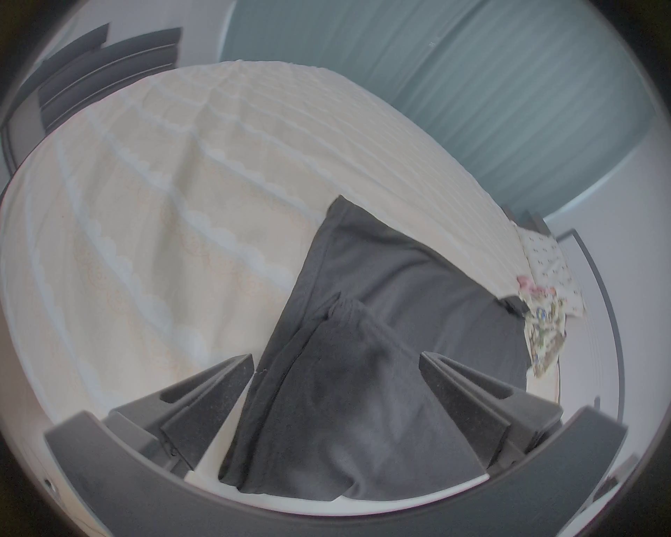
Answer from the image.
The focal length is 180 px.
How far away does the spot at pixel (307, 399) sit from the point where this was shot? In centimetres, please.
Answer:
10.3 cm
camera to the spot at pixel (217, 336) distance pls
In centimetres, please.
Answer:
10.4 cm
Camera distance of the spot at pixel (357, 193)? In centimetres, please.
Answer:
23.6 cm
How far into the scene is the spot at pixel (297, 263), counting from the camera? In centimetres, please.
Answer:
15.4 cm
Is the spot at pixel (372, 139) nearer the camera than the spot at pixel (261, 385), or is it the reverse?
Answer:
The spot at pixel (261, 385)
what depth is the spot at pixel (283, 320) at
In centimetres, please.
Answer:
12.8 cm
